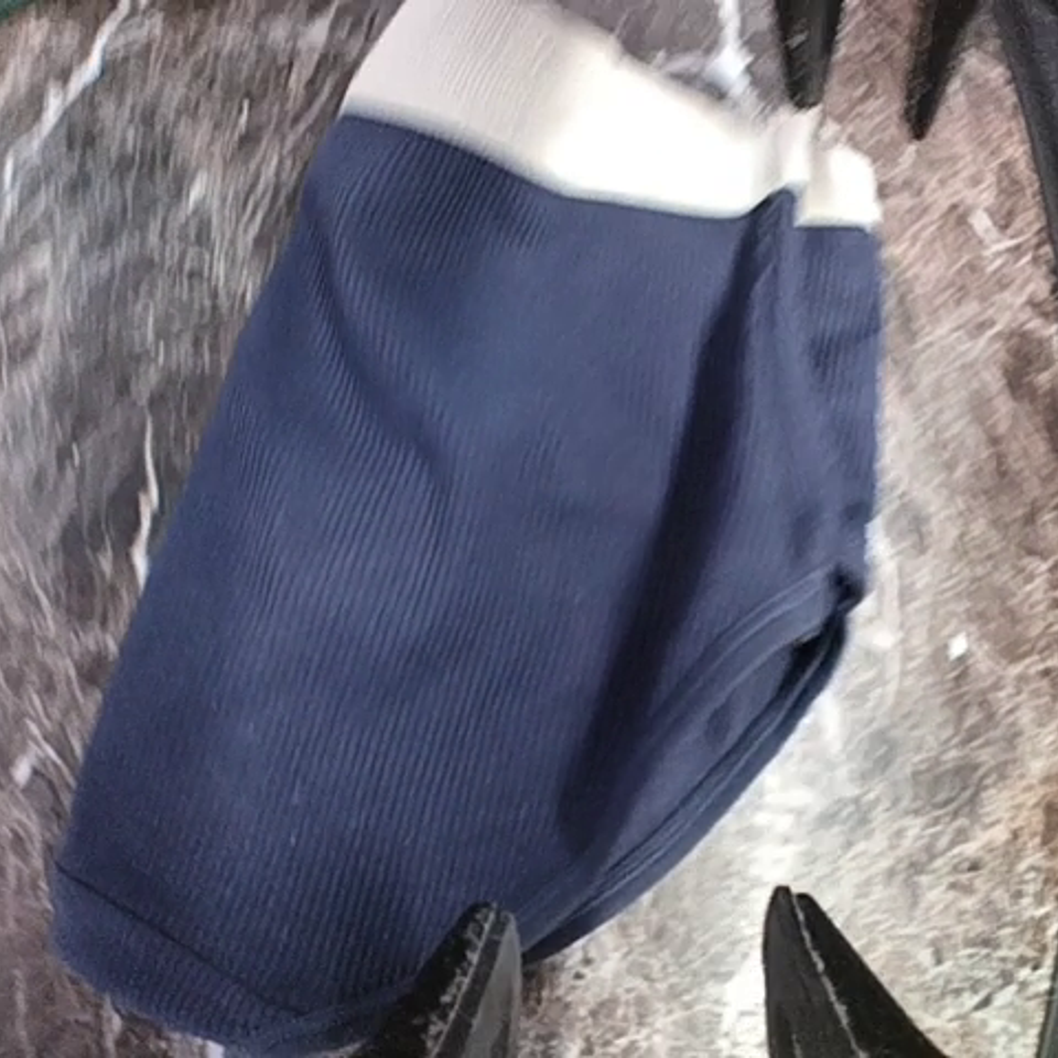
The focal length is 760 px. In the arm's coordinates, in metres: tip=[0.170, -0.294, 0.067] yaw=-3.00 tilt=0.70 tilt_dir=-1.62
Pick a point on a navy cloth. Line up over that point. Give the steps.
Navy cloth: at (503, 585)
Where the gripper would land: (601, 872)
Error right in the image ≈ -0.019 m
Error up in the image ≈ 0.057 m
Image right, in the arm's axes = (cos(yaw), sin(yaw)) = (cos(-3.00), sin(-3.00)) = (-0.990, -0.141)
Image up, in the arm's axes = (-sin(yaw), cos(yaw)) = (0.141, -0.990)
Move = error right × image right + error up × image up = -0.019 × (-0.990, -0.141) + 0.057 × (0.141, -0.990) = (0.027, -0.054) m
New position = tip + move = (0.170, -0.294) + (0.027, -0.054) = (0.197, -0.348) m
Length of the move = √(0.027² + (-0.054)²) = 0.060 m
Already lined up (within 0.02 m)? 0.060 ≥ 0.02, so no
